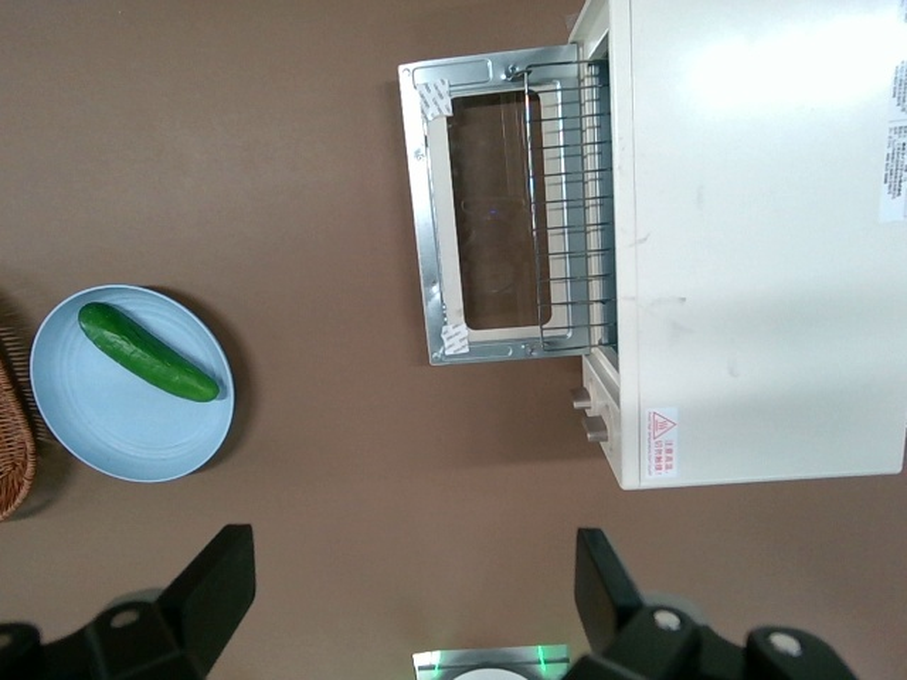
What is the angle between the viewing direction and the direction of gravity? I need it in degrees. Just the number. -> 14
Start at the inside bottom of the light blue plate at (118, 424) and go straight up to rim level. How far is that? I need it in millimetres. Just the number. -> 16
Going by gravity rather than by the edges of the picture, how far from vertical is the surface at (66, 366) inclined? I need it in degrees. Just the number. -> 70
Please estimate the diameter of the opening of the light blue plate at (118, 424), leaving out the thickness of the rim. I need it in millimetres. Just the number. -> 206
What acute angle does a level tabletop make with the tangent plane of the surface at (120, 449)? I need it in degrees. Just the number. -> 16
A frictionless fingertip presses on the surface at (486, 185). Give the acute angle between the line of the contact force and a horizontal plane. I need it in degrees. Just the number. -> 89
